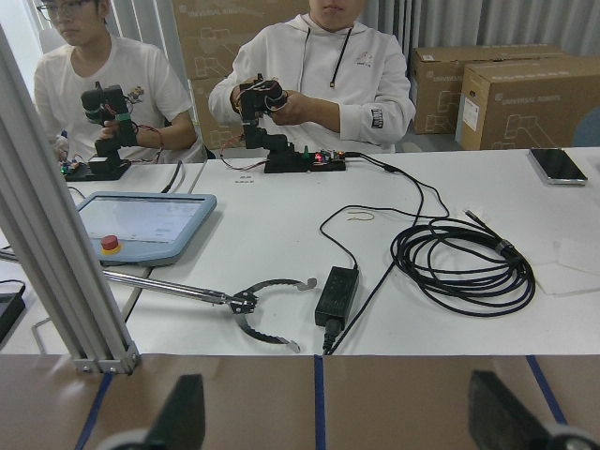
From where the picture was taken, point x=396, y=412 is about 44.0 cm away.
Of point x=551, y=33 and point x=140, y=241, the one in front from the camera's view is point x=140, y=241.
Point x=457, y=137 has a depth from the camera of 281.2 cm.
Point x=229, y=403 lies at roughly 45.9 cm from the camera.
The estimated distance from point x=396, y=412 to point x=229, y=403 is 17.4 cm.
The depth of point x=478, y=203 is 88.0 cm.
